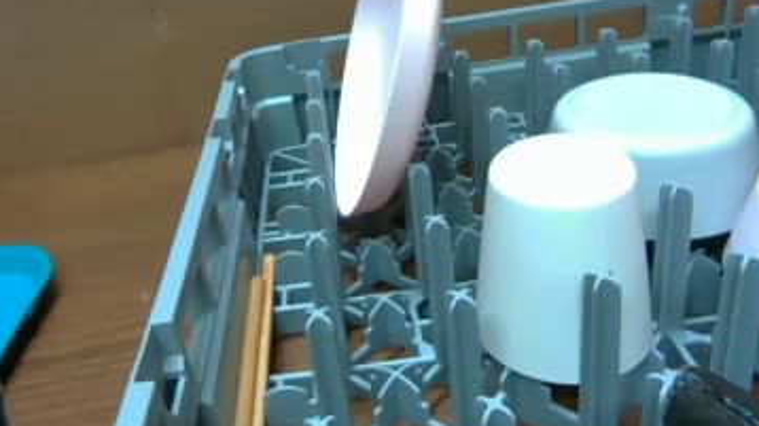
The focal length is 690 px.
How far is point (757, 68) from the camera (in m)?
0.51
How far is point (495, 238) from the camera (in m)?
0.28
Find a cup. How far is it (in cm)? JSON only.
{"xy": [560, 206], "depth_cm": 25.3}
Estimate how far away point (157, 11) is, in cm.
58.3
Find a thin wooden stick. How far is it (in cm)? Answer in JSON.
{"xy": [268, 261], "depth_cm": 40.8}
